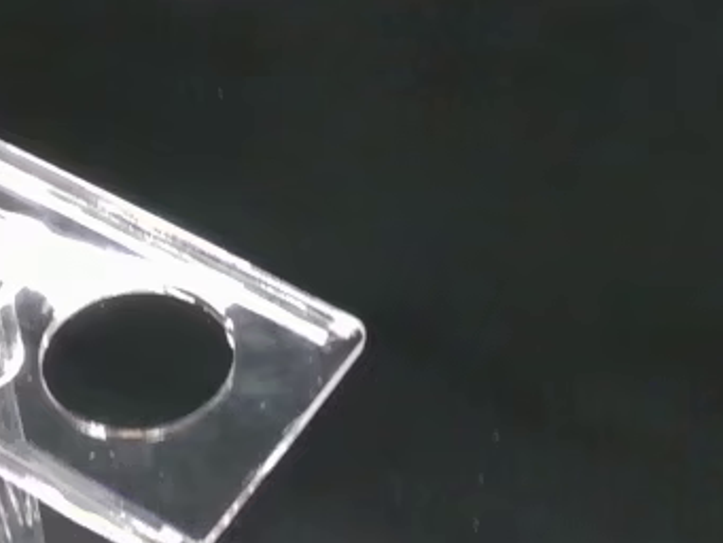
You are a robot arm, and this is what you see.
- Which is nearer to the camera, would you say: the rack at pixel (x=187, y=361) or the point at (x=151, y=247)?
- the point at (x=151, y=247)
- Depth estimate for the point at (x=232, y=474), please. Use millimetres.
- 299 millimetres
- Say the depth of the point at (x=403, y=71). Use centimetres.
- 68.0 centimetres
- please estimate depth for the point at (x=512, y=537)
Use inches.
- 19.7 inches
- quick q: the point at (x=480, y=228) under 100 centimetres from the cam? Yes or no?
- yes
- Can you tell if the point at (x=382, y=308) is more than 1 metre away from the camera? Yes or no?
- no
